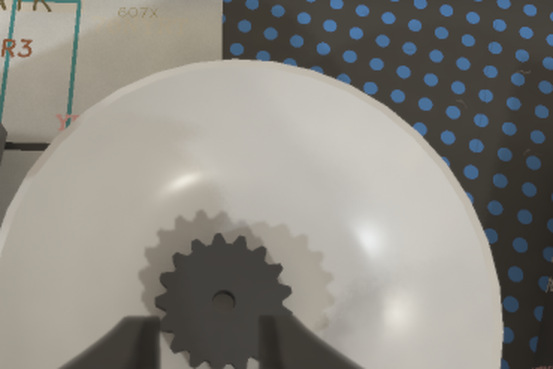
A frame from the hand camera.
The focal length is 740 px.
Input: does the bowl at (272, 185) fall within 100mm of gripper tips
Return a boolean.
Output: False
Input: How far in front of the end effector tip, along its axis, is the gear?
Output: 156mm
Input: Robot, how far are your fingertips from the surface at (378, 159)?
Output: 178mm
Input: What is the lateral distance, with direction, from the gripper tips to the gear?
Output: Right 1mm
